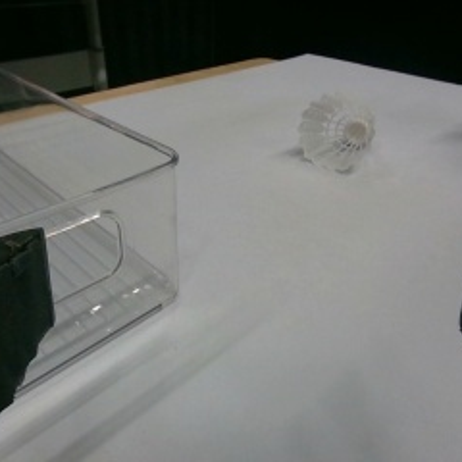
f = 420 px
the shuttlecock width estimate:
6.2 cm
